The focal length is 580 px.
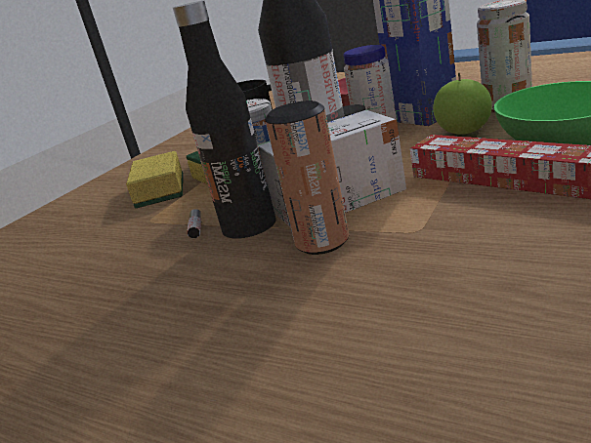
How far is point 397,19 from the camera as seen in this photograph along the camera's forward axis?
0.77 metres

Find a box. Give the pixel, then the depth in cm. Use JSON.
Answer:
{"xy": [414, 32], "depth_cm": 75.5}

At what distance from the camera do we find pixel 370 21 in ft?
7.63

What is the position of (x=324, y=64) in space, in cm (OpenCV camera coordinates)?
(3.2, -16.9, 62.3)

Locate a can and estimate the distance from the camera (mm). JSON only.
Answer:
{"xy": [308, 176], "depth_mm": 501}

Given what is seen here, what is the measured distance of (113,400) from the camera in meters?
0.41

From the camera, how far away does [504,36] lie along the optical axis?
742 mm

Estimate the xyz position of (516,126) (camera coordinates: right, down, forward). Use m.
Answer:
(0.239, -0.103, 0.619)

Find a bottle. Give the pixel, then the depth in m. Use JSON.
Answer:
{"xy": [223, 131], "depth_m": 0.557}

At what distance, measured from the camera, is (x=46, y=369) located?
0.47 metres

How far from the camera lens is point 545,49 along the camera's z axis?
178.3 centimetres

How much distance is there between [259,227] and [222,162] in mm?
81

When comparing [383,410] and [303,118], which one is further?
[303,118]

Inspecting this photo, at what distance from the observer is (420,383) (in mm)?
361

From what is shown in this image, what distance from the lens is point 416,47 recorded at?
763 mm

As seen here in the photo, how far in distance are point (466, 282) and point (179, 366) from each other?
22.7 centimetres

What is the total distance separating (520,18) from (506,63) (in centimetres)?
5.9

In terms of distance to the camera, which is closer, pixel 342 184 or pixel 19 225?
pixel 342 184

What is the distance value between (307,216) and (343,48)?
206.6 cm
